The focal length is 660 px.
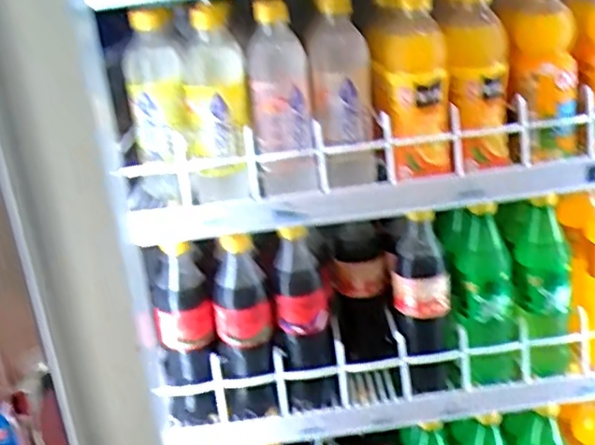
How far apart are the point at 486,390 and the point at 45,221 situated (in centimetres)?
53.1

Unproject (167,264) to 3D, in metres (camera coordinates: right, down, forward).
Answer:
(-0.143, 0.046, 0.732)

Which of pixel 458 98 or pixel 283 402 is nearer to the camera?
pixel 458 98

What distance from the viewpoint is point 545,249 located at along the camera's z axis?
74.3 cm

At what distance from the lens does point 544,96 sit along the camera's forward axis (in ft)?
2.250

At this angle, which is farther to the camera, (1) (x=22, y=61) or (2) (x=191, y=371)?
(2) (x=191, y=371)

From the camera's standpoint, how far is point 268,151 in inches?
27.22

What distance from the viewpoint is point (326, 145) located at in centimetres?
68.1

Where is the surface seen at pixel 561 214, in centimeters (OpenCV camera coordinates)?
(33.0, -1.0, 81.3)

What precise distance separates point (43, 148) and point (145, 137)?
186 millimetres

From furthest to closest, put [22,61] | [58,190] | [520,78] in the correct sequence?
[520,78]
[58,190]
[22,61]

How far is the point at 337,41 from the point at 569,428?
592mm

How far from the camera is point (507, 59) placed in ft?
2.239

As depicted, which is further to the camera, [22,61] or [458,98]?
[458,98]

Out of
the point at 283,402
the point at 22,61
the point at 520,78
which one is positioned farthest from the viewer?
the point at 283,402

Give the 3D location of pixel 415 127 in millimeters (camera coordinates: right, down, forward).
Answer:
(124, -100, 685)

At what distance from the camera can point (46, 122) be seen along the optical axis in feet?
1.905

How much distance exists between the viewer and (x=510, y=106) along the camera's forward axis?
0.708 meters

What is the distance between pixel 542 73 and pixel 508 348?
0.326 meters

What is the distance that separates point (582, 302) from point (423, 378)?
0.213 m

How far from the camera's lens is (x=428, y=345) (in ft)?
2.602

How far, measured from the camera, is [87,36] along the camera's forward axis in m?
0.542

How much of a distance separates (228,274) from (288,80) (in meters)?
0.218
